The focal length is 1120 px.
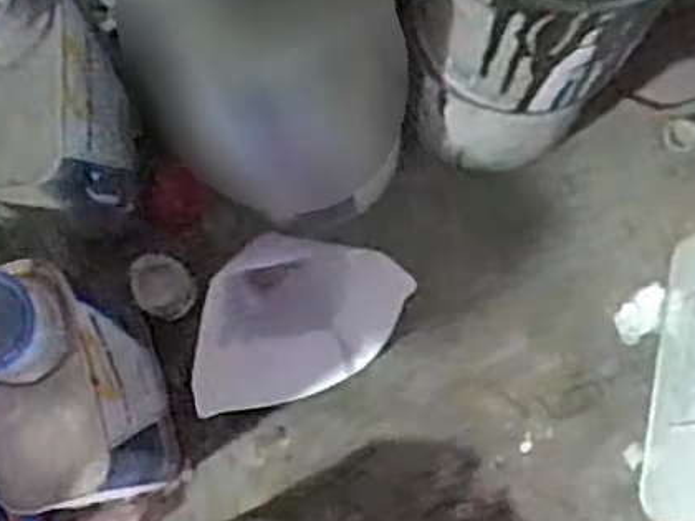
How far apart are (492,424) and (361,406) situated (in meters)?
0.079

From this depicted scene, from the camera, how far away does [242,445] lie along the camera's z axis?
0.686 metres

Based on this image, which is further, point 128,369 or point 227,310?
point 227,310

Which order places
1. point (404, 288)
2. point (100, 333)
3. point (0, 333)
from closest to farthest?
1. point (0, 333)
2. point (100, 333)
3. point (404, 288)

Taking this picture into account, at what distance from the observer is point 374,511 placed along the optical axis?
672mm

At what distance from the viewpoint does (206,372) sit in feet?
2.152

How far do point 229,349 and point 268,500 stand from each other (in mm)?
96

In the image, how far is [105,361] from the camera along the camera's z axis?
1.774 ft

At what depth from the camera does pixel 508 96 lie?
53.8 centimetres

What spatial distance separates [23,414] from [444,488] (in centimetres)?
27.6

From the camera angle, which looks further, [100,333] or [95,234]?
[95,234]

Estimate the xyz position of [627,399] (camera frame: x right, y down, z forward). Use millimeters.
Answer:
(164, 82, 670)

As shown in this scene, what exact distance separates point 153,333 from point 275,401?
8.6cm

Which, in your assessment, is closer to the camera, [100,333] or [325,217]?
[100,333]

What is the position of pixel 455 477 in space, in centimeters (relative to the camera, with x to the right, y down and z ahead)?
(6.5, 13.1, 67.2)

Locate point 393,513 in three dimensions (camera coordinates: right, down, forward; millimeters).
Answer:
(28, 154, 673)

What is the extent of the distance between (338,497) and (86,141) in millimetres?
266

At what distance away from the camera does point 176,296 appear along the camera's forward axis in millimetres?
684

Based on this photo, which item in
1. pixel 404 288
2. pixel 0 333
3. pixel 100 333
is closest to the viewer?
pixel 0 333

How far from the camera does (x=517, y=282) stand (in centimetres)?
68.7

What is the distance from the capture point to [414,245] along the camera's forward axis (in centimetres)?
69.2

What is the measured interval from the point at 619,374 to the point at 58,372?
0.336m

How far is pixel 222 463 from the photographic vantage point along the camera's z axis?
0.686m
